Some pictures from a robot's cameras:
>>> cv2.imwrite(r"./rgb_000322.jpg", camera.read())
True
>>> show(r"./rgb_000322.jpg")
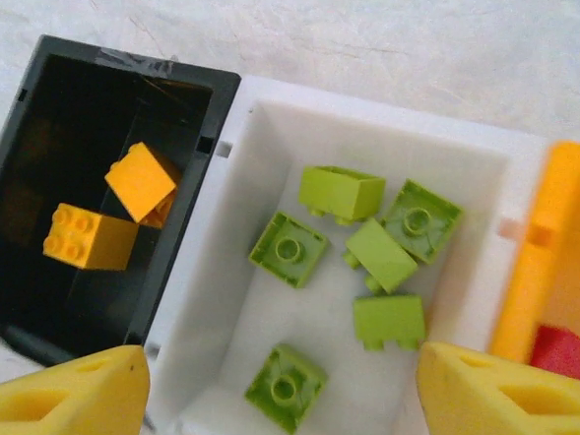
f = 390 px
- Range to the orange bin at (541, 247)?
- 12.9 cm
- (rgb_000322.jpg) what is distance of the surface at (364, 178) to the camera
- 19.5 cm
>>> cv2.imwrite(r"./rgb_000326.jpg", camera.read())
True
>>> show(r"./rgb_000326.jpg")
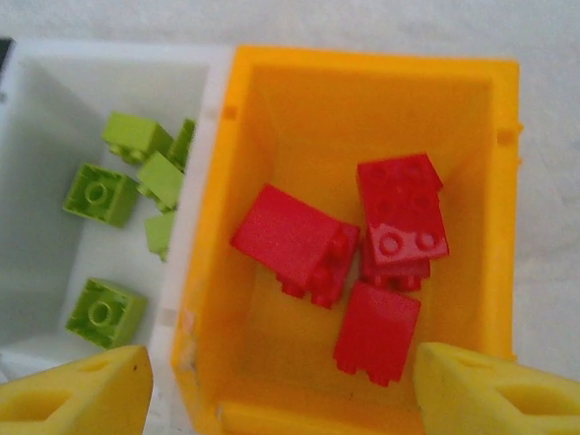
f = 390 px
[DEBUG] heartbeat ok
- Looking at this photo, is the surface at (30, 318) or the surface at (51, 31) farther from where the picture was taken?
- the surface at (51, 31)
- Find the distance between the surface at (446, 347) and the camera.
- 8.6 cm
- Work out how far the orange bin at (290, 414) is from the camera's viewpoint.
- 16.9 cm
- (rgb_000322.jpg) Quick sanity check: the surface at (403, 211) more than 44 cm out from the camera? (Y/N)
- N
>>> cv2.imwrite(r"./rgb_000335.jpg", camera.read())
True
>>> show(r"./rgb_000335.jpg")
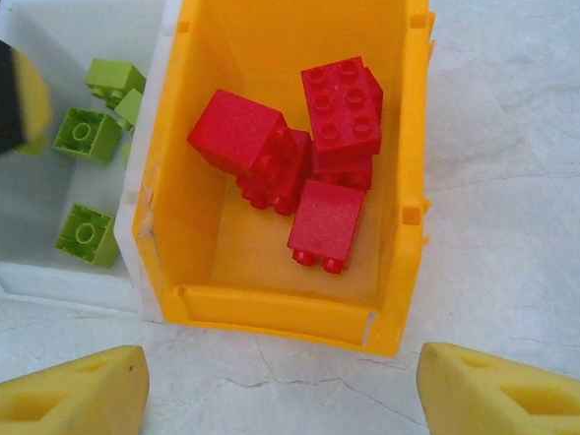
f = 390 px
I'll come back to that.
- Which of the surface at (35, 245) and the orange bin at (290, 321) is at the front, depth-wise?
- the orange bin at (290, 321)
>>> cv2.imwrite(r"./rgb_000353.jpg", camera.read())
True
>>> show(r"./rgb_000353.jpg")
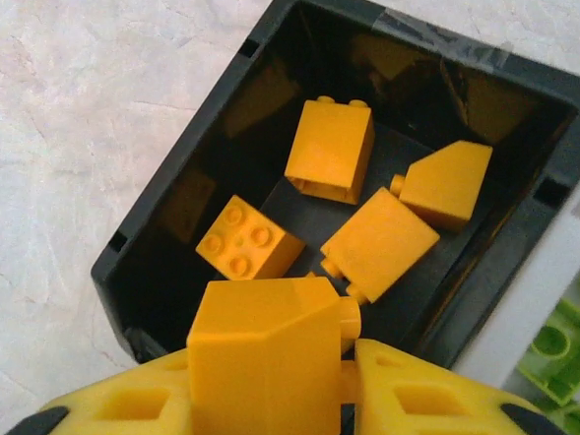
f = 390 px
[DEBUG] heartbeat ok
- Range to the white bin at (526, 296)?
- 10.4 cm
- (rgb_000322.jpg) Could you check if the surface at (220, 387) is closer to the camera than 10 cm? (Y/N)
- N
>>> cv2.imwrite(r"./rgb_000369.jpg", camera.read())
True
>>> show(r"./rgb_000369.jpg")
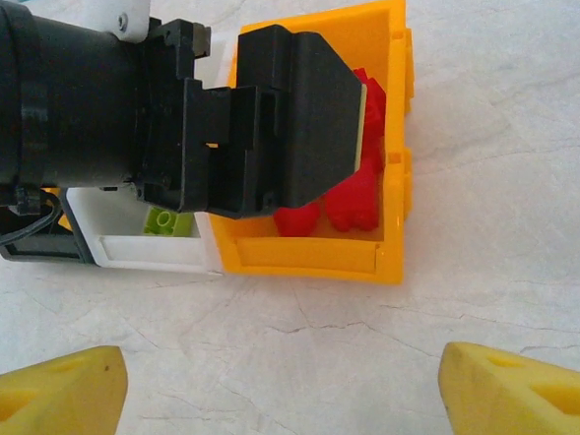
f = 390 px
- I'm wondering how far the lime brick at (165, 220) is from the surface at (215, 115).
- 21.8 cm
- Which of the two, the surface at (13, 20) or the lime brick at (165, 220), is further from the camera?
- the lime brick at (165, 220)
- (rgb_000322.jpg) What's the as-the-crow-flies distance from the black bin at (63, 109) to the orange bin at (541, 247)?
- 23.3 cm
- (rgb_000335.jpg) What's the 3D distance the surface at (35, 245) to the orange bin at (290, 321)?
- 18.2 cm
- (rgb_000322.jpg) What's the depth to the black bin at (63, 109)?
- 20.8 cm
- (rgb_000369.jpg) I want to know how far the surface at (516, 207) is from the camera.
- 25.4 cm
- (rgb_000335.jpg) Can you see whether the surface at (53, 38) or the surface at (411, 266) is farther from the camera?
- the surface at (53, 38)
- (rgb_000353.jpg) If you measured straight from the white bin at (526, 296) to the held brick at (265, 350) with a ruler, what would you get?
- 7.7 cm
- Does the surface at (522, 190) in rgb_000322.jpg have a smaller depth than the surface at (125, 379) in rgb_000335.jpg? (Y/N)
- N
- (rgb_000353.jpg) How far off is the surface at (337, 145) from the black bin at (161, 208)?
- 8.1 cm
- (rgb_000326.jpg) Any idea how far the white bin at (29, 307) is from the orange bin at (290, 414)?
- 16.0 cm
